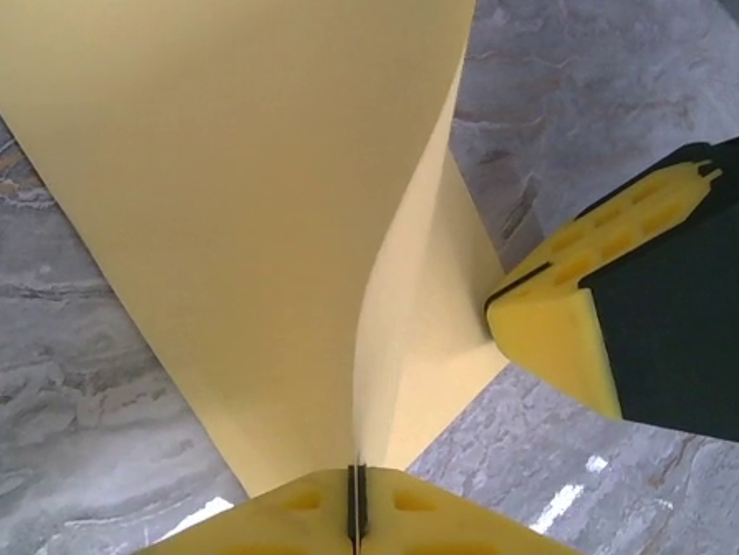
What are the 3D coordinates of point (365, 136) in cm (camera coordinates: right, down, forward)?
(-0.1, -3.5, 16.0)

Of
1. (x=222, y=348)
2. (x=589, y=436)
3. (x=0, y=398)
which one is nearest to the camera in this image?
(x=0, y=398)

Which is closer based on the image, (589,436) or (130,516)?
(130,516)

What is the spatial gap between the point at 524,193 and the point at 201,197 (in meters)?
0.102

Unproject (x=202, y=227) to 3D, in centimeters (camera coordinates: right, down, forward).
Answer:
(-3.5, -1.0, 13.5)

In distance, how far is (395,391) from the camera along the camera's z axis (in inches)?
6.49

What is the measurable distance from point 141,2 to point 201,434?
0.089 meters

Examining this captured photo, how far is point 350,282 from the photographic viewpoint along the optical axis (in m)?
0.157

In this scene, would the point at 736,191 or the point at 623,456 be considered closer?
the point at 736,191

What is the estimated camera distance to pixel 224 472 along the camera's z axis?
137 mm

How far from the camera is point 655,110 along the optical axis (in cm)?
24.0

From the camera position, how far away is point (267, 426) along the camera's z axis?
143 millimetres

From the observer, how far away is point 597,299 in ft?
0.472

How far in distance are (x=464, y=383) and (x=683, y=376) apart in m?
0.055

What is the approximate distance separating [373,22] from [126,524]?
0.127 m

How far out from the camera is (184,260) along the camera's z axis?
13.3 centimetres

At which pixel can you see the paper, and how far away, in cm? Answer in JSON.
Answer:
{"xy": [222, 115], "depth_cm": 13.8}

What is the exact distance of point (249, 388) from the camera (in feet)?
0.462
